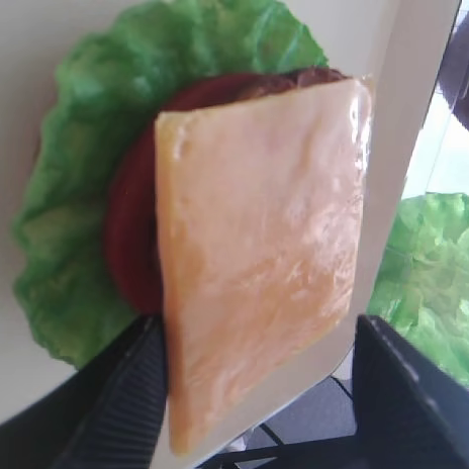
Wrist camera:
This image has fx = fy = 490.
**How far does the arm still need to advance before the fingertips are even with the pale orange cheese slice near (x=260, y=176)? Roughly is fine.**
1 cm

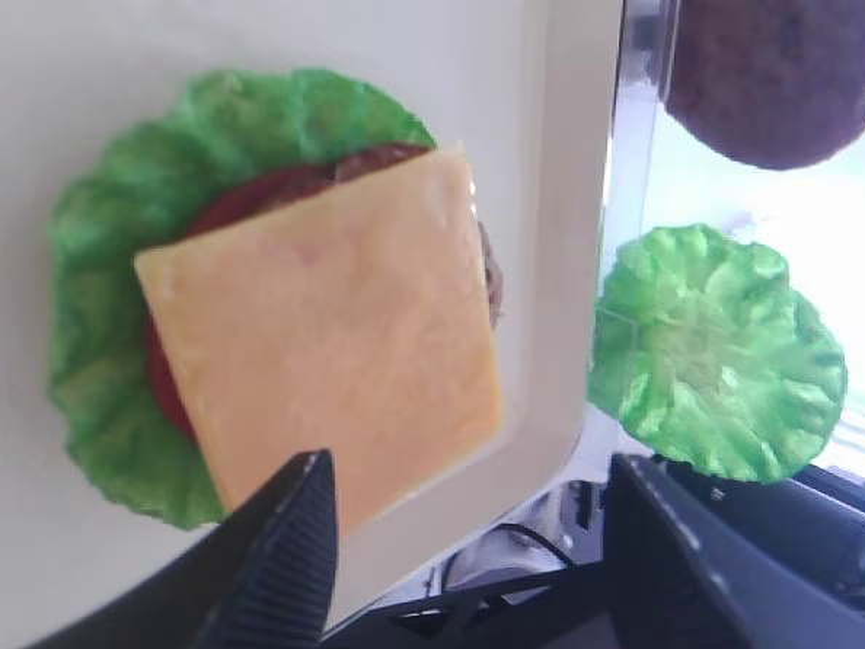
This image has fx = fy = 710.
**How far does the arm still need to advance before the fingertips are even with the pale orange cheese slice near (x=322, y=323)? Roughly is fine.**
4 cm

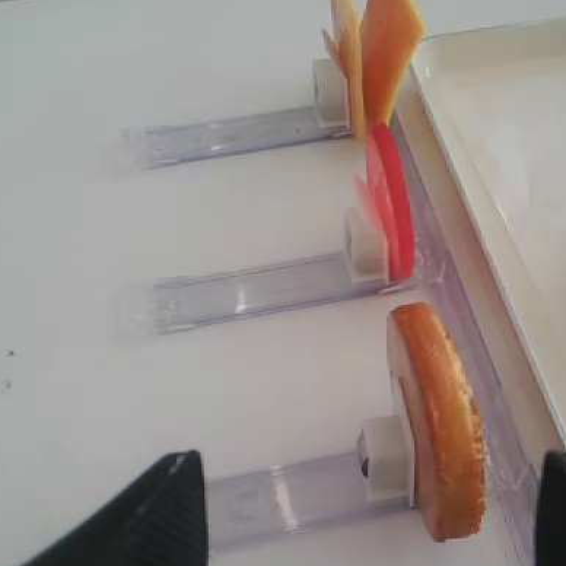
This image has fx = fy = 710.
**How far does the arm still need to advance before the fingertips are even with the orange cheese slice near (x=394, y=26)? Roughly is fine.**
35 cm

